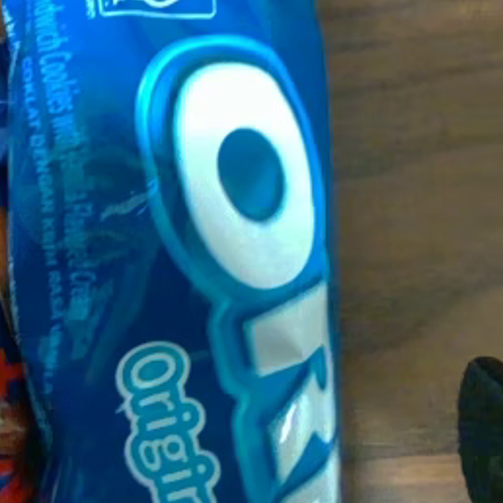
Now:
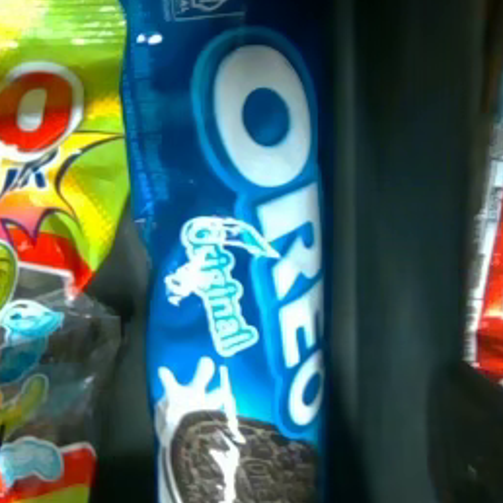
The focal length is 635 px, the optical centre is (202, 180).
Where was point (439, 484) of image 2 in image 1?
on the gripper
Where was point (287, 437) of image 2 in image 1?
out of view
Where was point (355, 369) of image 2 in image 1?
out of view
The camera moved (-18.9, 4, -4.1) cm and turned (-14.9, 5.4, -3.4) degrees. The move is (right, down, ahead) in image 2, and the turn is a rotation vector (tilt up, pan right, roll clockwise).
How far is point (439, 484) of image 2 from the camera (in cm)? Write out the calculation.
Same point in image 1: it moves with the camera, so can't triangulate
Estimated depth: about 8.9 cm
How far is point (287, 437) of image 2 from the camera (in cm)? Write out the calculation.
Same point in image 1: out of view, so can't triangulate
Estimated depth: about 14.6 cm
